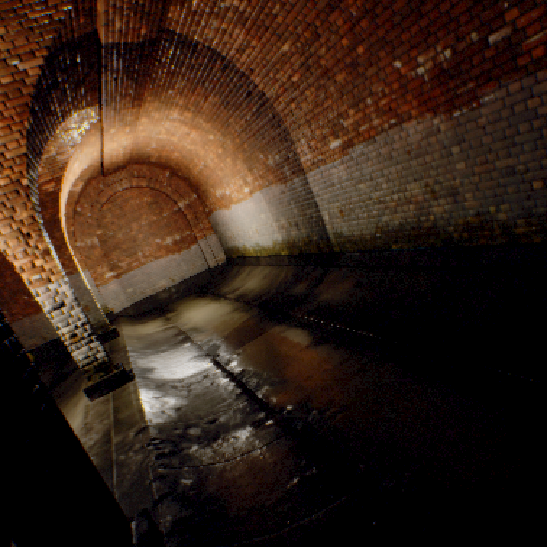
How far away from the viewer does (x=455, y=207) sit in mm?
5793

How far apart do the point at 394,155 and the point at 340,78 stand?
1272 millimetres

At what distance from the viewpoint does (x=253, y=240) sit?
45.2ft

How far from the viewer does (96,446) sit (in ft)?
16.6

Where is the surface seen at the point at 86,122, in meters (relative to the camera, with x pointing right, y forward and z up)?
(-3.71, 9.94, 2.90)

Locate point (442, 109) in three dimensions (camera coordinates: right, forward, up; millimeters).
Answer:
(1872, 5380, 1766)

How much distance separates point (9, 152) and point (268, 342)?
449cm

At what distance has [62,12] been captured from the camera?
5.52 metres

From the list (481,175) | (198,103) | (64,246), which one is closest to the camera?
(481,175)

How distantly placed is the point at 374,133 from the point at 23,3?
4.21 m

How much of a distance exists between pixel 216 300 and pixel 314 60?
8.48m

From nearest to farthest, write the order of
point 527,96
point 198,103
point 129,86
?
1. point 527,96
2. point 129,86
3. point 198,103

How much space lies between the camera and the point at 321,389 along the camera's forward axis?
5.23 meters

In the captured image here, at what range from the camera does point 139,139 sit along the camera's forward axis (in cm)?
1324

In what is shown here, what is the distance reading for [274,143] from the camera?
9.55 meters

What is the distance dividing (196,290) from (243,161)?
7.35m

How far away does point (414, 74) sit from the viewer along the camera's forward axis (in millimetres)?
5521

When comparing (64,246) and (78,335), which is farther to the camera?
(64,246)

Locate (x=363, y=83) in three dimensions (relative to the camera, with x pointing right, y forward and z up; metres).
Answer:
(1.17, 6.34, 2.38)

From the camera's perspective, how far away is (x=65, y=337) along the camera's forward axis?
6.91m

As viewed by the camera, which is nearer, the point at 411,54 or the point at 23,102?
the point at 411,54

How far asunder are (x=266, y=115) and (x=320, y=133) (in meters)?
1.54

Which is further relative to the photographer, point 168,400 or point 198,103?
point 198,103
